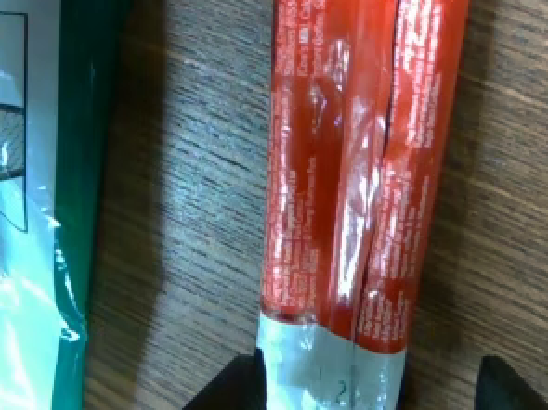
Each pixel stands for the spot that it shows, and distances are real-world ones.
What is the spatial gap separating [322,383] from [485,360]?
0.091 feet

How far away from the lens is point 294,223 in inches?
3.73

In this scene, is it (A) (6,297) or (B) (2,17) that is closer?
(B) (2,17)

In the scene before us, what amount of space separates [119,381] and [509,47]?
0.112 meters

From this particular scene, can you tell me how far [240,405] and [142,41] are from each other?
65mm

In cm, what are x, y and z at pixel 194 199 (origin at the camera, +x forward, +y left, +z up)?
(11.8, 1.5, 0.1)

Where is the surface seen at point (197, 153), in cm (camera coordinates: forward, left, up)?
(11.3, 1.3, 1.0)

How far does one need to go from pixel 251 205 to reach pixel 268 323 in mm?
22

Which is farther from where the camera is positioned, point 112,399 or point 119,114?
point 112,399

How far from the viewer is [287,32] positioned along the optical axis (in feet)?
0.277

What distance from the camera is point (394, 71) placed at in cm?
7.9

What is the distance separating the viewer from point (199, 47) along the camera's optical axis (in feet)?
0.346

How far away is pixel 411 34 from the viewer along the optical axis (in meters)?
0.076

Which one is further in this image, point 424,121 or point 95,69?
point 95,69

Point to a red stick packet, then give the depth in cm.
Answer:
[359,110], 8.4 cm

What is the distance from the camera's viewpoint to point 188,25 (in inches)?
4.13

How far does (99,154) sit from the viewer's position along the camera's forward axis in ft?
0.378

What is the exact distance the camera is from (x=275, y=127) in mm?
91
